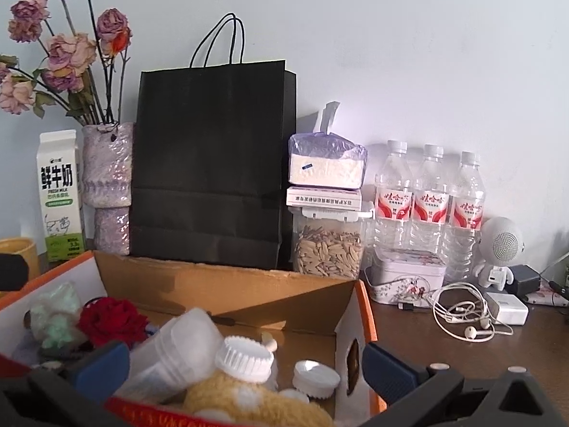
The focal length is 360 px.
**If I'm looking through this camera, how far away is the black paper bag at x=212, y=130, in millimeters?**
510mm

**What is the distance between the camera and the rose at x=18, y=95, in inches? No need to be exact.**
18in

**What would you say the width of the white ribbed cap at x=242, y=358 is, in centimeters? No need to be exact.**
4cm

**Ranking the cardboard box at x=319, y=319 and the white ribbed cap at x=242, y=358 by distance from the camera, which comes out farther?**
the cardboard box

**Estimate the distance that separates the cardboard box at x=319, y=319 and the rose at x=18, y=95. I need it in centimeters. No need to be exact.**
58cm

